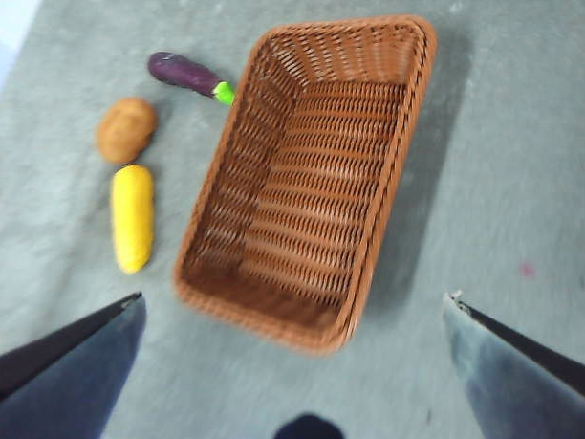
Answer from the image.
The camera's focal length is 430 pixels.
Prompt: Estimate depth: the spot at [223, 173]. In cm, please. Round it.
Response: Roughly 42 centimetres

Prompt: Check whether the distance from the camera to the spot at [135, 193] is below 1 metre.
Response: Yep

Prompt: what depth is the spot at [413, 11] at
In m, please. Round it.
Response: Roughly 0.45 metres

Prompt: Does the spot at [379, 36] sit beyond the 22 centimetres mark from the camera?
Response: Yep

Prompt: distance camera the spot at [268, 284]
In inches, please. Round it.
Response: Roughly 16 inches

